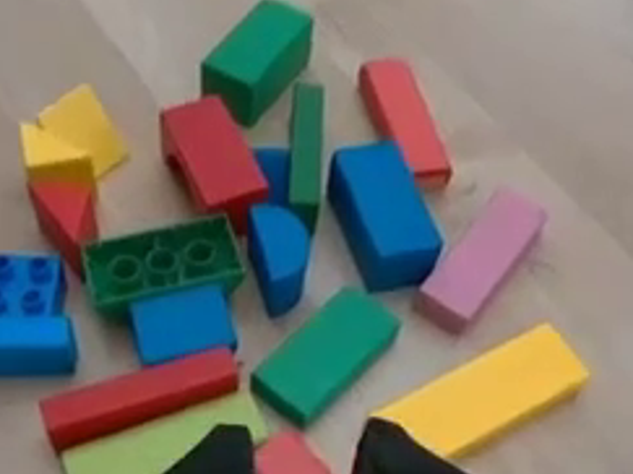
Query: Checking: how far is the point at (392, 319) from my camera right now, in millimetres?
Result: 355 millimetres
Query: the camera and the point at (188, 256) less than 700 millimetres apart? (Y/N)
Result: Y
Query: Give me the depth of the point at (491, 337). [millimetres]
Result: 369 millimetres
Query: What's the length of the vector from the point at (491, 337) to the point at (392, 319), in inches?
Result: 1.8 inches
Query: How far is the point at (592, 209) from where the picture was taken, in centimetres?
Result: 41.8 centimetres
